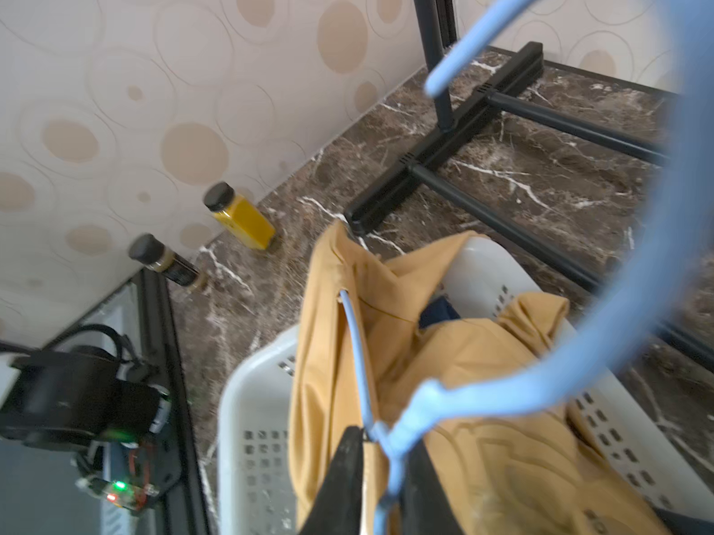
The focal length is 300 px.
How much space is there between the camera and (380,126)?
551 millimetres

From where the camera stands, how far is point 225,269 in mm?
526

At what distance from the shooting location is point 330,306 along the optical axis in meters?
0.17

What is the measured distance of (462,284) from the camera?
26.0 cm

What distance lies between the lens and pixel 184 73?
0.49m

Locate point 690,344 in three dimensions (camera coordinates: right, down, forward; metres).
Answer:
(0.252, 0.055, 0.209)

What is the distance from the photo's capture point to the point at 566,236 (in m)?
0.32

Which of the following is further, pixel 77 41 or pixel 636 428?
pixel 77 41

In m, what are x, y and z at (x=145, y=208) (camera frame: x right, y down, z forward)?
(-0.373, -0.099, 0.569)

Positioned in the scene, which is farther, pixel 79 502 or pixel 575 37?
pixel 575 37

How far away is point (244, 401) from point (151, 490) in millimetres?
208

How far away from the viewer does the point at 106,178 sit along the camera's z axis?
51.8 cm

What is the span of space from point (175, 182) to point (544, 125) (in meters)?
0.61

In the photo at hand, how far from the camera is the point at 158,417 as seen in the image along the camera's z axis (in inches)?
15.77

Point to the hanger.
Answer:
(623,317)

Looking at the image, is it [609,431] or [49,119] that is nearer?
[609,431]

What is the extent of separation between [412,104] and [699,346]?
0.50 metres

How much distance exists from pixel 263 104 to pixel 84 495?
591 mm
